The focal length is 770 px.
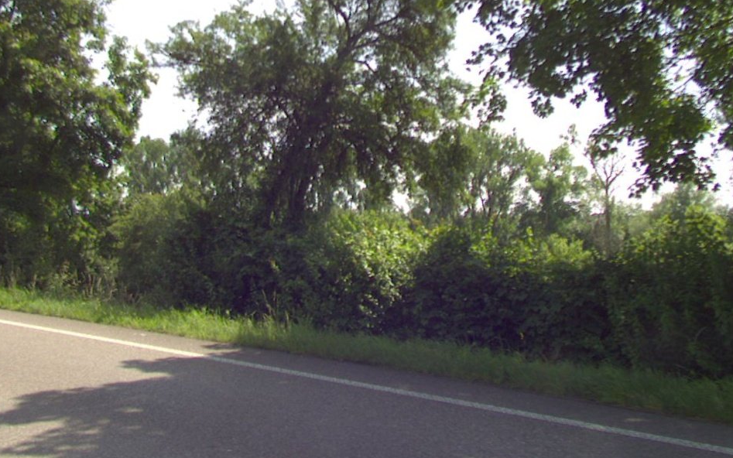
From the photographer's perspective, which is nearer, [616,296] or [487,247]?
[616,296]

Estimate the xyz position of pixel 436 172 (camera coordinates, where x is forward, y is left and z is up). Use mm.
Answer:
(15508, -1364, 1084)

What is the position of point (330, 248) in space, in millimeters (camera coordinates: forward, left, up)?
(11543, 562, -282)

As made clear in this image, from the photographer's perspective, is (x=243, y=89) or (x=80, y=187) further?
(x=80, y=187)

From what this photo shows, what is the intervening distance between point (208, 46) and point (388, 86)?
3713mm

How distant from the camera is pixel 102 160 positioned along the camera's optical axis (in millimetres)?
17744

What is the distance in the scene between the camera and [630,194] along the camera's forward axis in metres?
11.1

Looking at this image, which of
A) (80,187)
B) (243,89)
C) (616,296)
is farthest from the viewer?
(80,187)

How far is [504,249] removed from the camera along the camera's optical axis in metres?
10.7

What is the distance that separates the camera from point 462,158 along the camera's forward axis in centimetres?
1577

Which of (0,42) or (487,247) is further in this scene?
(0,42)

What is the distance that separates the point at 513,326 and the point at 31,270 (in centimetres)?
1089

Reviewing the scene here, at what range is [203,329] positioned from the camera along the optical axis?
4064 centimetres

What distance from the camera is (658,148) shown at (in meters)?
11.3

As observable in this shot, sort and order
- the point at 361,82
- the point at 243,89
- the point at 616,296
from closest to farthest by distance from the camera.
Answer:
the point at 616,296 < the point at 243,89 < the point at 361,82

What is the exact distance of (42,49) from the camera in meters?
16.4

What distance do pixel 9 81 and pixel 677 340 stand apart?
1425 centimetres

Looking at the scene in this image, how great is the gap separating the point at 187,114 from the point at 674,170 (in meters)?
8.58

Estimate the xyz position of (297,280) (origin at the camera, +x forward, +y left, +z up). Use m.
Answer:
(11.48, 1.03, -0.74)

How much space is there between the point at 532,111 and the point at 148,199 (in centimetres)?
3524

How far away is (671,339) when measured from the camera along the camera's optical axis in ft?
26.7

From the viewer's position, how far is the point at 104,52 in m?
18.2

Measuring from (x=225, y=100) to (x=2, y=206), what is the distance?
6.03m
